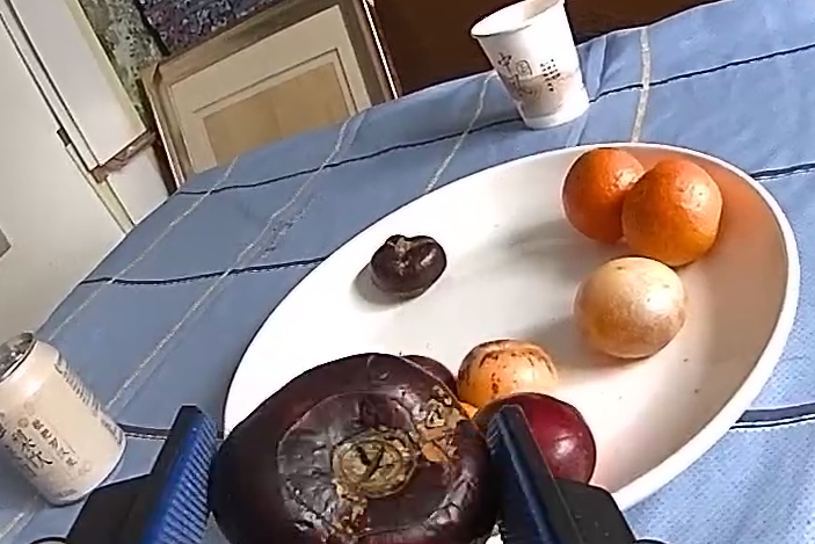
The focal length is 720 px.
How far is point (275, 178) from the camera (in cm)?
71.3
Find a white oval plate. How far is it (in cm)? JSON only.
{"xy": [519, 261], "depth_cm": 36.9}
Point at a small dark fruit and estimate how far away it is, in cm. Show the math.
Pixel: (404, 266)
Edges: (370, 266), (445, 266)
Span in pixels = 445 − 370 = 75 px
True span ≈ 4.0 cm
Depth = focal length × true span / span in pixels = 720 × 4.0 / 75 = 38.4 cm
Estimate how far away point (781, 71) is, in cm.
41.2
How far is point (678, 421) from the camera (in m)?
0.226
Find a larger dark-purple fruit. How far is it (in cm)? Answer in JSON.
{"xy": [358, 486], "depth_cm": 10.6}
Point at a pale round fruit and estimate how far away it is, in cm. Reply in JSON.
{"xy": [628, 309], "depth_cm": 25.7}
